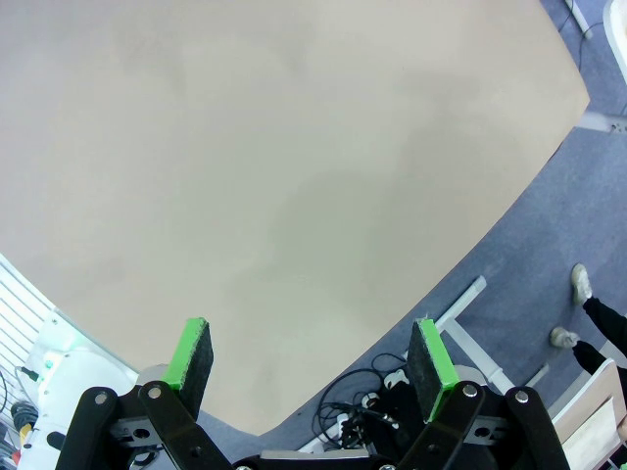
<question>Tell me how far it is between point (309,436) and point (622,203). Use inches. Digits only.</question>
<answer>85.4</answer>
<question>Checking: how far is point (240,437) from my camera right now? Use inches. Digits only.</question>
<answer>58.8</answer>
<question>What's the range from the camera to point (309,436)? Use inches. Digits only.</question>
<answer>62.0</answer>
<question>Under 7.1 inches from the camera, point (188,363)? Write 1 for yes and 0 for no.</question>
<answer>1</answer>
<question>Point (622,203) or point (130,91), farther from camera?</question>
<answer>point (622,203)</answer>
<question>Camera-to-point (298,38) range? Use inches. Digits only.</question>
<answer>10.2</answer>
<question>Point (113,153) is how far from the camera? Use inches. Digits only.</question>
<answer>10.3</answer>
